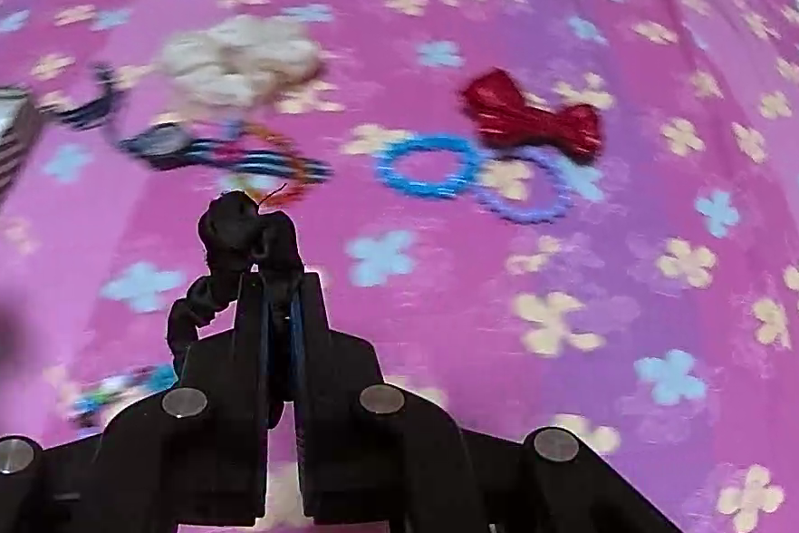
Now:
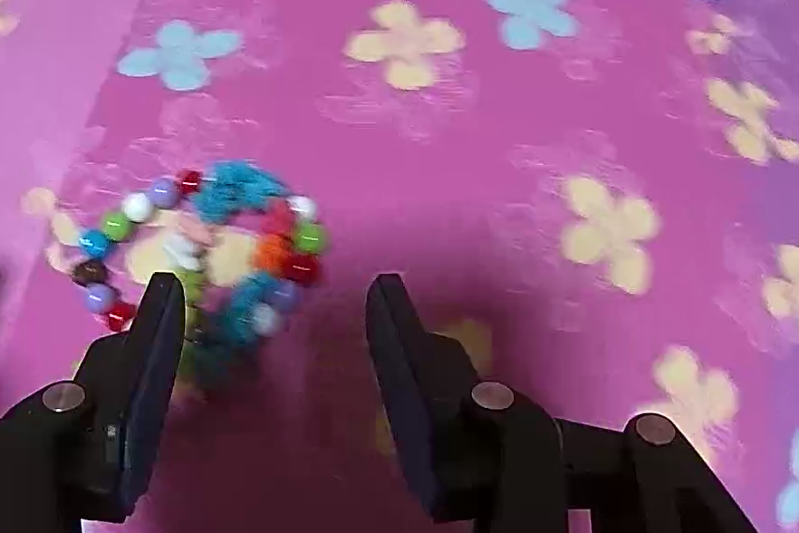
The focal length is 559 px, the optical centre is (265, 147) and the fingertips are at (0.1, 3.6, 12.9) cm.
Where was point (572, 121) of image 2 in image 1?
[393, 338]
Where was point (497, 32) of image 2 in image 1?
[350, 275]
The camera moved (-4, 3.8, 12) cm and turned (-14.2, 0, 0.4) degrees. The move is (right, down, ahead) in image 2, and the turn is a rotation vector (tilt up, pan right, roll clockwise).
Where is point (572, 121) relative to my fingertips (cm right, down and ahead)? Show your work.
Match in image 1: (393, 338)
Lens distortion: too large to triangulate
Depth ≈ 17.4 cm
Right of the camera ≈ 10.7 cm
Down from the camera ≈ -0.9 cm
Offset = (right, down, depth) - fingertips = (10.7, -0.9, 17.4) - (0.1, 3.6, 12.9) = (10.6, -4.5, 4.5) cm
Would closing now pinch that exact spot? no
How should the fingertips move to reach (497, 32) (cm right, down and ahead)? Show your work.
Match in image 1: (350, 275)
Lens distortion: too large to triangulate
Depth ≈ 19.8 cm
Right of the camera ≈ 8.9 cm
Down from the camera ≈ -4.4 cm
Offset = (right, down, depth) - fingertips = (8.9, -4.4, 19.8) - (0.1, 3.6, 12.9) = (8.8, -8.0, 6.9) cm
Would closing now pinch that exact spot? no
